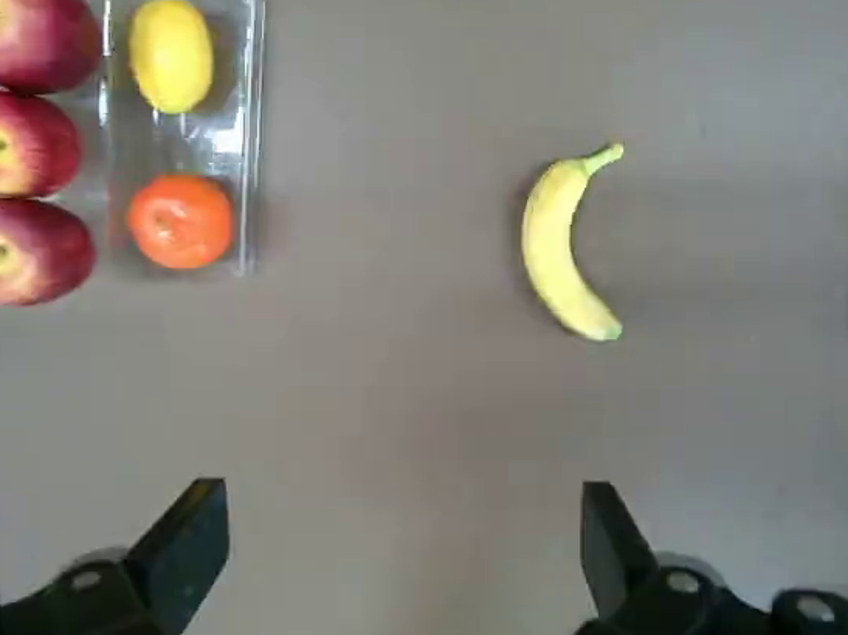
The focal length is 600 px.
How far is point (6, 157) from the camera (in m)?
0.37
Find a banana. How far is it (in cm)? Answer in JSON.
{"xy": [583, 313], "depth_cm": 53.4}
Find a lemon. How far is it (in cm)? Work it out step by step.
Pixel: (169, 34)
Edge pixels: (130, 62), (211, 46)
Size in pixels = √((211 - 130)² + (62 - 46)²) = 83 px
Actual size ≈ 5.8 cm
Distance from the camera = focal length × actual size / size in pixels = 600 × 5.8 / 83 = 41.9 cm
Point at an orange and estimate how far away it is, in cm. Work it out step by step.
Pixel: (180, 217)
Edge pixels: (127, 221), (231, 221)
Size in pixels = 231 - 127 = 104 px
Actual size ≈ 7.5 cm
Distance from the camera = focal length × actual size / size in pixels = 600 × 7.5 / 104 = 43.3 cm
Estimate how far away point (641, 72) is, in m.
0.51
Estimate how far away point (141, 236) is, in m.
0.45
